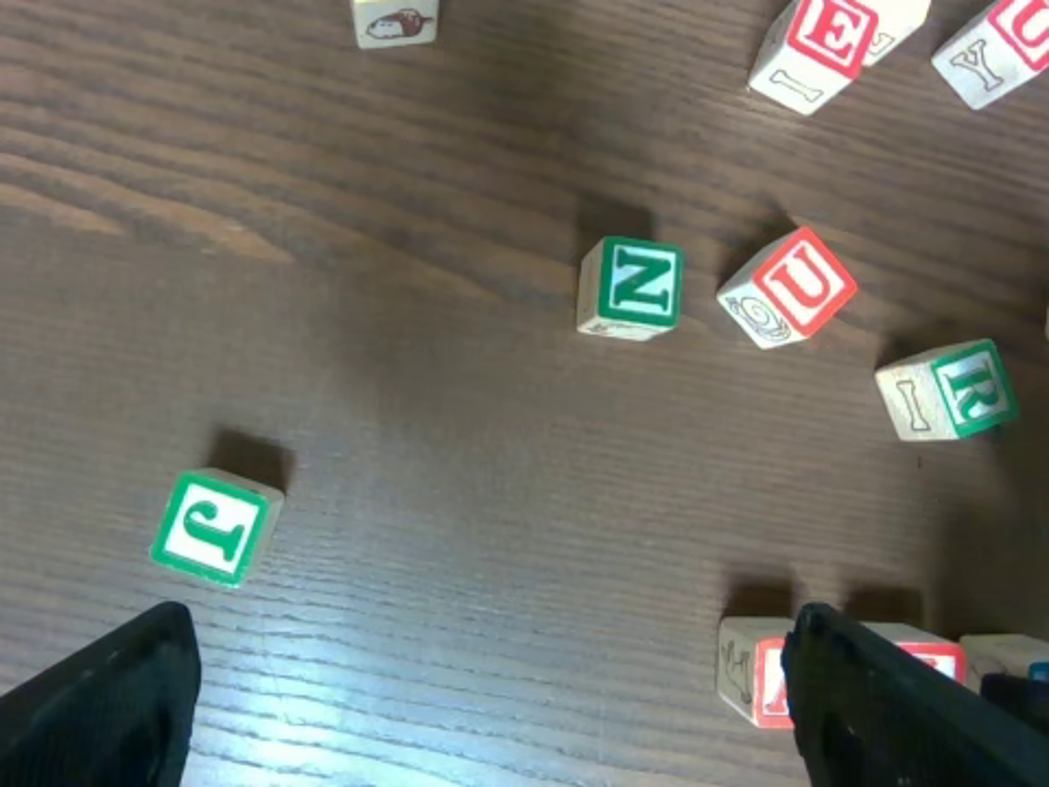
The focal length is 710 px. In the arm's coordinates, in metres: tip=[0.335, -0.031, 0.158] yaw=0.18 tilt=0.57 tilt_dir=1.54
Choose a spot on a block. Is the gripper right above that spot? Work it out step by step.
Block: at (790, 291)
Where the gripper would land: (422, 530)
Error right in the picture ≈ 0.125 m
Error up in the picture ≈ 0.086 m
Picture right, in the arm's axes = (cos(yaw), sin(yaw)) = (cos(0.18), sin(0.18)) = (0.984, 0.179)
Picture up, in the arm's axes = (-sin(yaw), cos(yaw)) = (-0.179, 0.984)
Move = error right · picture right + error up · picture up = 0.125 · (0.984, 0.179) + 0.086 · (-0.179, 0.984) = (0.108, 0.107) m
Goal = tip + move = (0.335, -0.031) + (0.108, 0.107) = (0.443, 0.076) m
Distance to move = √(0.108² + 0.107²) = 0.152 m
Lined up (within 0.02 m)? 0.152 ≥ 0.02, so no
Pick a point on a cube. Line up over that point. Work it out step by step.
Cube: at (634, 269)
Where the gripper would land: (422, 530)
Error right in the picture ≈ 0.069 m
Error up in the picture ≈ 0.091 m
Picture right, in the arm's axes = (cos(yaw), sin(yaw)) = (cos(0.18), sin(0.18)) = (0.984, 0.179)
Picture up, in the arm's axes = (-sin(yaw), cos(yaw)) = (-0.179, 0.984)
Move = error right · picture right + error up · picture up = 0.069 · (0.984, 0.179) + 0.091 · (-0.179, 0.984) = (0.052, 0.102) m
Goal = tip + move = (0.335, -0.031) + (0.052, 0.102) = (0.387, 0.071) m
Distance to move = √(0.052² + 0.102²) = 0.114 m
Lined up before moving (within 0.02 m)? 0.114 ≥ 0.02, so no
